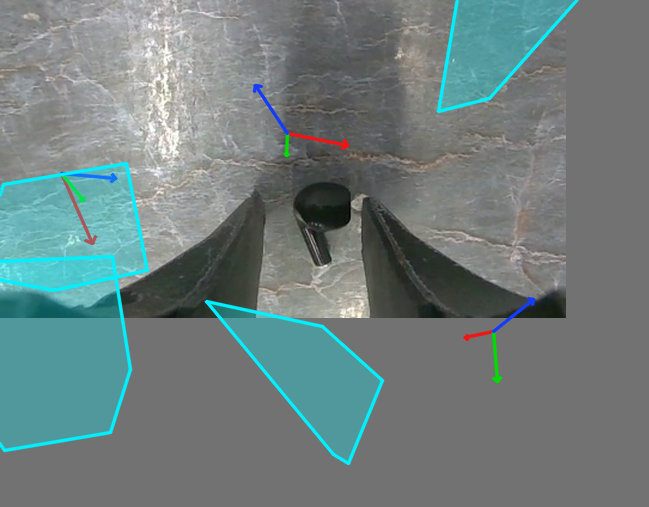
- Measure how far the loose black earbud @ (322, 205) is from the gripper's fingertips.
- Around 0.010 metres.
